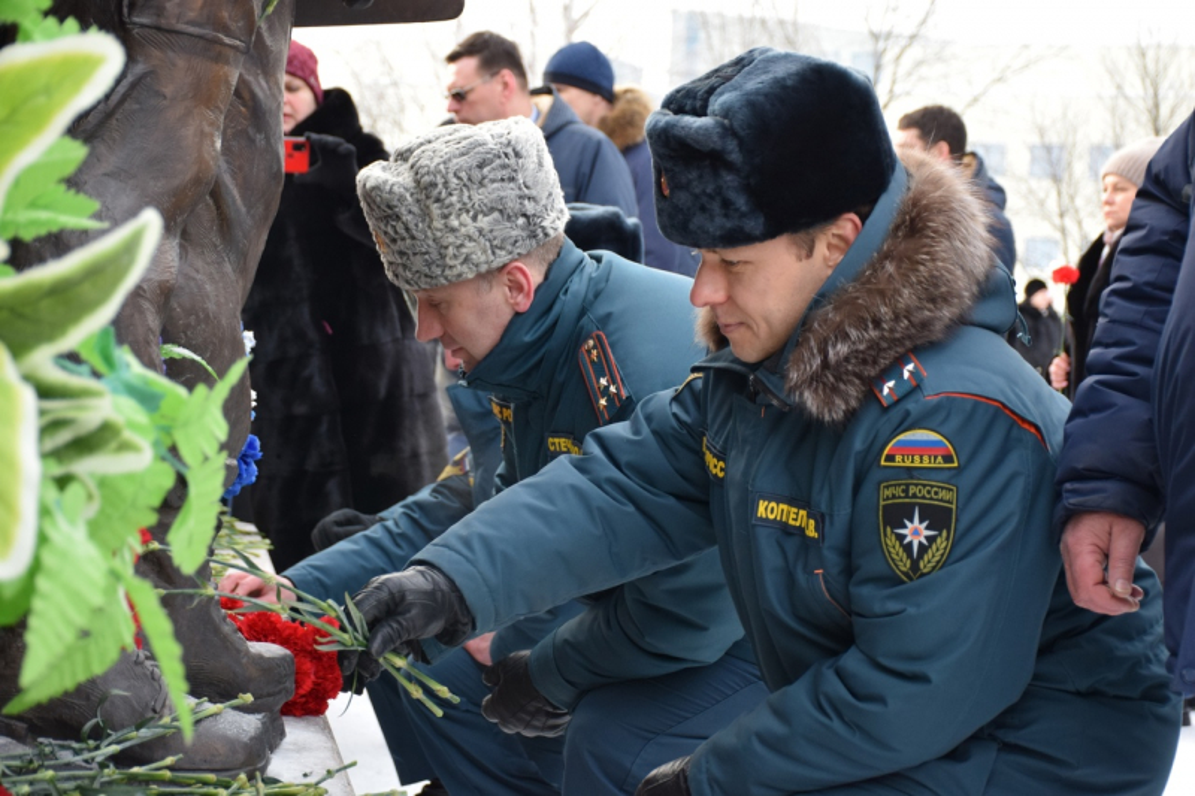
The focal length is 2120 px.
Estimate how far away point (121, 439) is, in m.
1.50
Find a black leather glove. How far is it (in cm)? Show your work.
Position in the image: (405, 619)
Edges: (339, 660), (456, 586)
Apparent span = sqrt((456 - 339)^2 + (660 - 586)^2) = 138 px
Physical span ≈ 17.8 cm
Depth = focal length * physical span / apparent span = 2120 * 17.8 / 138 = 273.4 cm
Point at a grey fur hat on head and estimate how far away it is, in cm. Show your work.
Position in the image: (462, 202)
Edges: (374, 233), (554, 169)
Apparent span = sqrt((554 - 374)^2 + (233 - 169)^2) = 191 px
Physical span ≈ 28.9 cm
Depth = focal length * physical span / apparent span = 2120 * 28.9 / 191 = 320.8 cm
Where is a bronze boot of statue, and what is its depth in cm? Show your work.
Position in the image: (220, 644)
Edges: (141, 559), (278, 708)
Apparent span = sqrt((278 - 141)^2 + (708 - 559)^2) = 202 px
Physical span ≈ 26.0 cm
Depth = focal length * physical span / apparent span = 2120 * 26.0 / 202 = 272.9 cm
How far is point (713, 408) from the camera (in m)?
2.87
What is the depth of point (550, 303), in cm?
326.2
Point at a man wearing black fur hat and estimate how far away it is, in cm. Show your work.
Position in the image: (835, 478)
Edges: (668, 96), (967, 795)
Apparent span = sqrt((967 - 668)^2 + (795 - 96)^2) = 760 px
Physical span ≈ 93.5 cm
Depth = focal length * physical span / apparent span = 2120 * 93.5 / 760 = 260.8 cm
